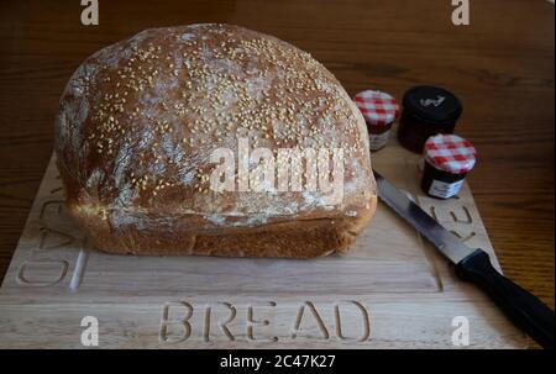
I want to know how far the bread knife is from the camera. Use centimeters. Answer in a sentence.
I'd estimate 64.6 centimetres.
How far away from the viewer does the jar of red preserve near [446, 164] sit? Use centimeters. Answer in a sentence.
It's about 69.3 centimetres away.
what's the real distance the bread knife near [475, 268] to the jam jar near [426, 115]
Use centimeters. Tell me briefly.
Close to 15.2 centimetres.
